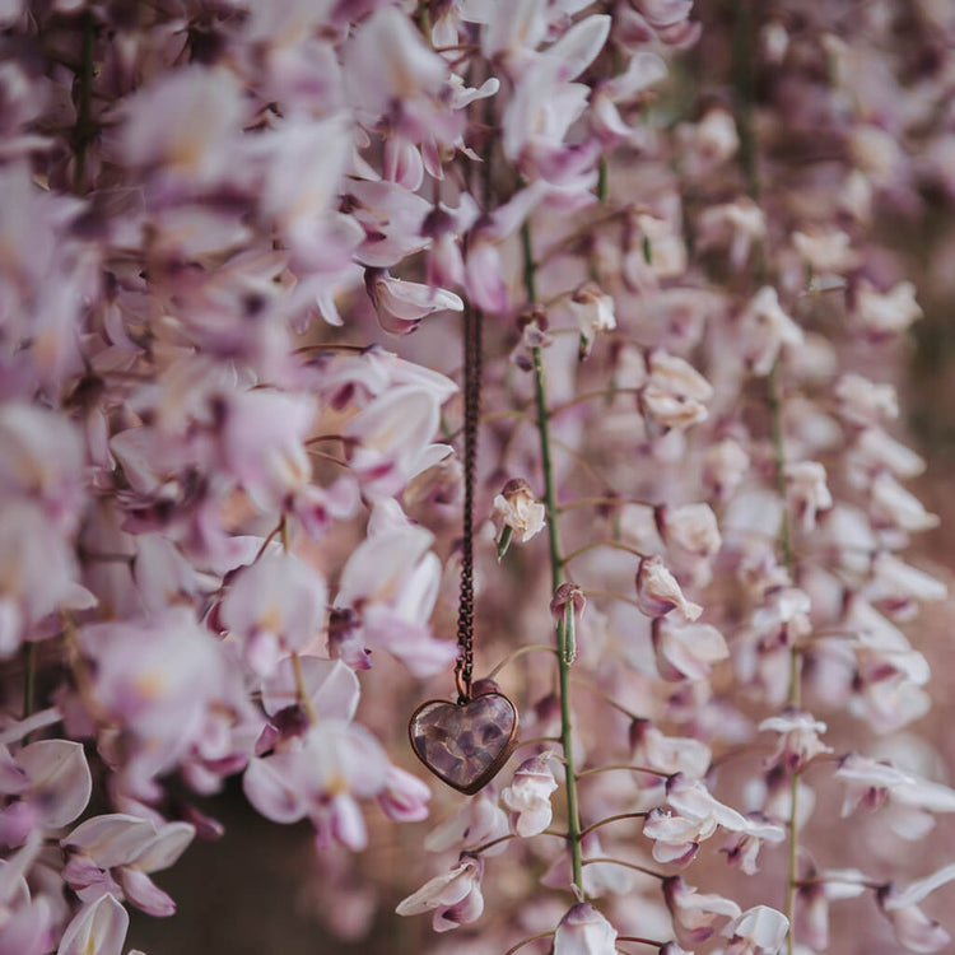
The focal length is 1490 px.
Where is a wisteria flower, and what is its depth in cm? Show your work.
Pixel: (124, 858)
Opposite edges: (68, 861), (185, 849)
Size in pixels = sqrt((185 - 68)^2 + (861 - 849)^2) = 118 px
Physical size ≈ 2.3 cm
Distance from the camera = focal length * physical size / size in pixels = 1490 * 2.3 / 118 = 29.0 cm
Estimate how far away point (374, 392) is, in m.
0.270
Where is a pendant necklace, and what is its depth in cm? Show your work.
Pixel: (473, 717)
Opposite edges: (465, 790), (473, 312)
Size in pixels = sqrt((473 - 465)^2 + (790 - 312)^2) = 478 px
Physical size ≈ 10.0 cm
Distance from the camera = focal length * physical size / size in pixels = 1490 * 10.0 / 478 = 31.2 cm
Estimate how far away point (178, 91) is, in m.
0.234
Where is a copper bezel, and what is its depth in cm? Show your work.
Pixel: (490, 765)
Opposite edges: (408, 731), (509, 754)
Size in pixels = sqrt((509 - 408)^2 + (754 - 731)^2) = 104 px
Physical size ≈ 2.2 cm
Distance from the camera = focal length * physical size / size in pixels = 1490 * 2.2 / 104 = 31.5 cm
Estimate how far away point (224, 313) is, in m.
0.242
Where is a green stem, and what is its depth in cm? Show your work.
Pixel: (557, 580)
Opposite edges: (526, 223), (582, 895)
Size in pixels = sqrt((582 - 526)^2 + (895 - 223)^2) = 674 px
Physical size ≈ 14.3 cm
Distance from the camera = focal length * physical size / size in pixels = 1490 * 14.3 / 674 = 31.6 cm
